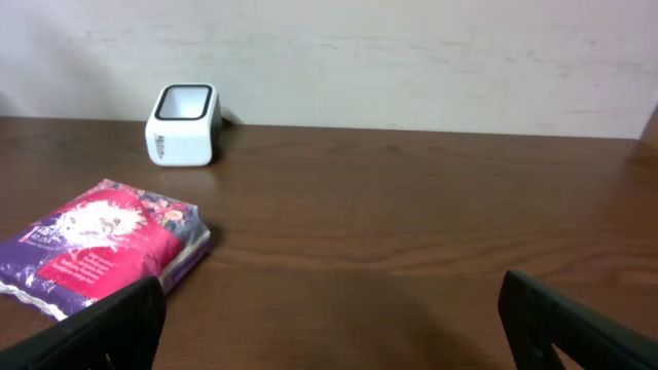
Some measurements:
What's the along-axis gap between the gripper tips and the white barcode scanner, in centimeters? Return JSON.
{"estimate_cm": 37.0}
Is the white barcode scanner on the left or right of the gripper as seen in the photo? Return JSON.
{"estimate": "left"}
